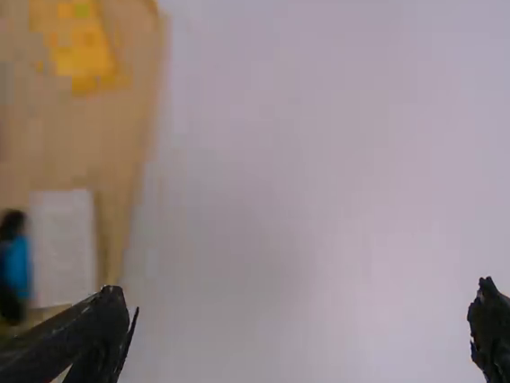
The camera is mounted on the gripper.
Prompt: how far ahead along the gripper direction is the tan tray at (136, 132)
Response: The remaining forward travel before the fingers are even with the tan tray at (136, 132) is 14.9 centimeters.

